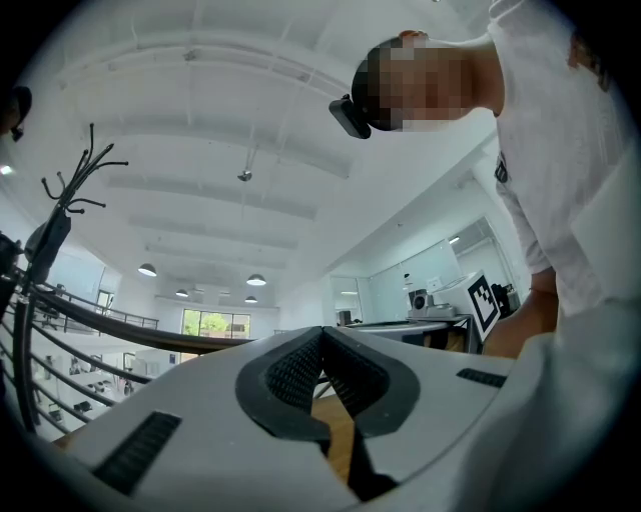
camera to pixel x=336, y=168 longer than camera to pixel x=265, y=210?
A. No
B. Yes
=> A.
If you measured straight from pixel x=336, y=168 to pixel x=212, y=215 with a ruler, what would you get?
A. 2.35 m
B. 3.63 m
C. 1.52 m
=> B.
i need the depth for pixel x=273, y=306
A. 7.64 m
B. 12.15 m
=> A.
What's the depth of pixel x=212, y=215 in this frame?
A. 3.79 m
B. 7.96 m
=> A.
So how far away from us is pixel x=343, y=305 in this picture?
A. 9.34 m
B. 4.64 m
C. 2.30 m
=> B.
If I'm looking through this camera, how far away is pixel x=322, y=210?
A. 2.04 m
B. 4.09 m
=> B.
